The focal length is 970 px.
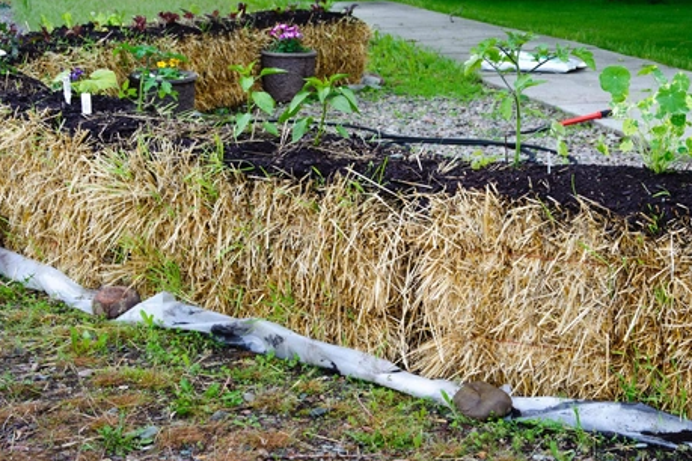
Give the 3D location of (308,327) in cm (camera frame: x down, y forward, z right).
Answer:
(34, 344, -13)

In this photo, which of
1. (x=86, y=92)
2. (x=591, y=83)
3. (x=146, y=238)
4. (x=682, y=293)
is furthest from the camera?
(x=591, y=83)

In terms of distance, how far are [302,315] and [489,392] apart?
0.83 meters

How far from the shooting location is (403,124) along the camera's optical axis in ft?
22.9

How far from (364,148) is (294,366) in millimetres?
903

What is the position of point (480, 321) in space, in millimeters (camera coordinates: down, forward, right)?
(288, 3036, 424)

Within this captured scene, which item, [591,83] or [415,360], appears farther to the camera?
[591,83]

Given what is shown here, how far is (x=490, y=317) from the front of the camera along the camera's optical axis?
3.01 meters

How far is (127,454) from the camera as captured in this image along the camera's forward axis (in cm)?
275

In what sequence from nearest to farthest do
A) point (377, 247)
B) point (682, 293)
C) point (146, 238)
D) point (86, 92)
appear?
point (682, 293) → point (377, 247) → point (146, 238) → point (86, 92)

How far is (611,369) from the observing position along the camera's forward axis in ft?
9.40

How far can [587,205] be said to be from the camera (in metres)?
2.88

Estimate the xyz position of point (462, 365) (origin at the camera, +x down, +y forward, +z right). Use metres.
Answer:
(0.43, 3.09, 0.37)

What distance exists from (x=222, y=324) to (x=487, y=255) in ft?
3.41

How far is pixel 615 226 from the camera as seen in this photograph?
2.82 meters

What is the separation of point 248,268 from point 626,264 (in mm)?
1417

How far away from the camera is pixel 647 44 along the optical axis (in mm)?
10268

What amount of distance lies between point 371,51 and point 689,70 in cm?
322

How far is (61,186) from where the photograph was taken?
13.9 feet

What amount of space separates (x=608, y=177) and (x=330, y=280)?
1000 mm

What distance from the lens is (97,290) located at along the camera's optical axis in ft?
13.4

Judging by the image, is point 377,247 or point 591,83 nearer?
point 377,247
